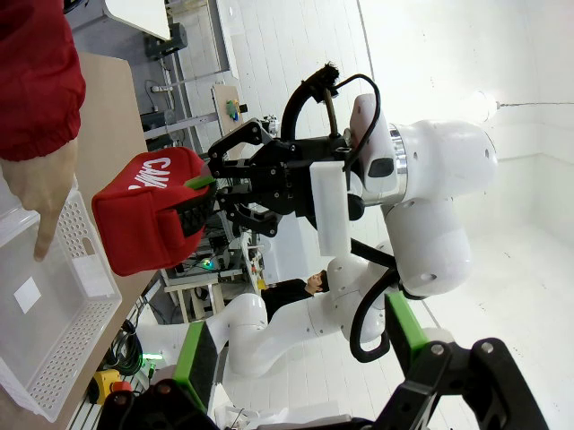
Input: Checking: how far is the basket seen at column 73, row 296 from the pouch seen at column 147, row 223, in centimeters? Round it. Write numbers in words.
Output: thirty-seven centimetres
Input: Check if the basket seen at column 73, row 296 is closer to camera than point column 194, row 164.
Output: nope
Input: depth from camera for the pouch seen at column 147, row 223
I need it in centimeters. Round it. Write numbers in words.
Output: twenty-four centimetres
Input: Is point column 7, row 233 less than 10 centimetres from the camera?
Output: nope
